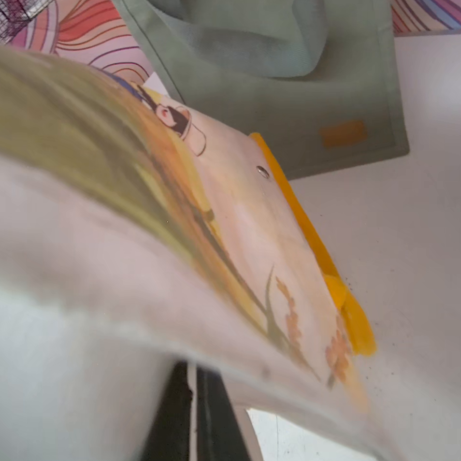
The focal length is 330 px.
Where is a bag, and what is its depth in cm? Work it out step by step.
Position in the image: (256, 24)
Edges: (145, 51), (390, 22)
Apparent size = √((390 - 145)² + (51 - 22)²) = 247 px
Actual size ≈ 26.2 cm
Distance = focal length × actual size / apparent size = 330 × 26.2 / 247 = 35.0 cm
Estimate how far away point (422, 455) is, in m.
0.247
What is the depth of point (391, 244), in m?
0.344
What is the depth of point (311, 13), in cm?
28.6
